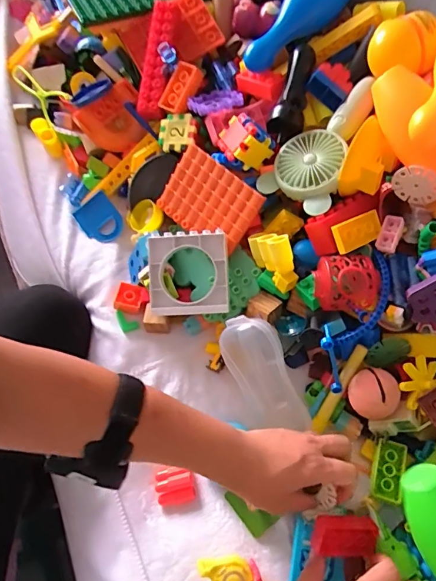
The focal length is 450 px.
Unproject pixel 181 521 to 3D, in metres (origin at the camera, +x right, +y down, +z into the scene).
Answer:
(-0.038, 0.259, 0.507)

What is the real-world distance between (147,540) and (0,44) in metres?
0.79

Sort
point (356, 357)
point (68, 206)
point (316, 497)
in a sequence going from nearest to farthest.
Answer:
1. point (316, 497)
2. point (356, 357)
3. point (68, 206)

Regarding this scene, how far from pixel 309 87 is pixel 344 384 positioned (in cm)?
36.2

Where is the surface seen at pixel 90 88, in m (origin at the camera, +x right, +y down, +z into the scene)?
(-0.182, -0.295, 0.673)

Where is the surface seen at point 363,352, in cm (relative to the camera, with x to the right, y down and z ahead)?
(17.0, 7.2, 50.0)

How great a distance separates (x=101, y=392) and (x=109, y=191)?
0.37 meters

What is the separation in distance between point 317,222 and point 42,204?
1.345ft

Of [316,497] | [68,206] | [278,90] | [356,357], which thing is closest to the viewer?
[316,497]

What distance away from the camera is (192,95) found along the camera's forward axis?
1.898 ft

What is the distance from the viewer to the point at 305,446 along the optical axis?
43.6 cm

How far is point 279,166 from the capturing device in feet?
1.71

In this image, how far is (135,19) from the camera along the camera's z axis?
64.2cm

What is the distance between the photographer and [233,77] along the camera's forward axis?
1.956ft

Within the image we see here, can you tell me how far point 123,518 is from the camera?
51.5cm

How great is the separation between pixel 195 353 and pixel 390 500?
0.915 feet

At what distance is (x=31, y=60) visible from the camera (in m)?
0.74

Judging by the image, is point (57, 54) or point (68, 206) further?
point (57, 54)

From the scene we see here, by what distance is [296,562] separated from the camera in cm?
45.5

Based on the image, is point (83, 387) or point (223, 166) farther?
point (223, 166)

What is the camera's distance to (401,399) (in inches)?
19.18

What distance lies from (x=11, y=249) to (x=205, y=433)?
445 millimetres

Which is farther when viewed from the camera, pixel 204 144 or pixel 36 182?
pixel 36 182
